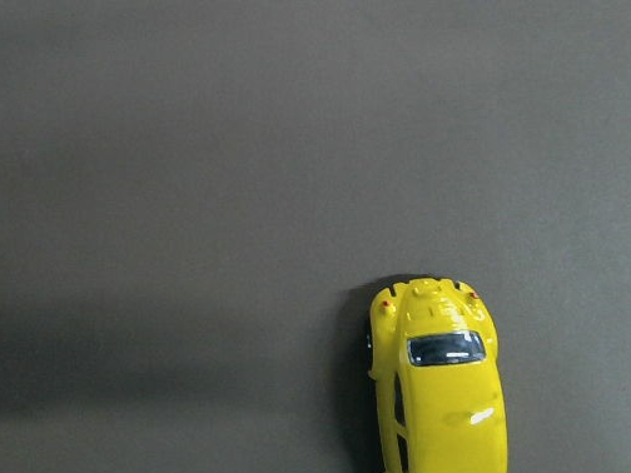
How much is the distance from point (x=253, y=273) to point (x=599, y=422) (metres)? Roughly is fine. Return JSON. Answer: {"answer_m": 0.16}
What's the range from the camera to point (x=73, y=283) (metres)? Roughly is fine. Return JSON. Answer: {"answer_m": 0.22}
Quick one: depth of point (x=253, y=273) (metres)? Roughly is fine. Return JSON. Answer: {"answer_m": 0.23}
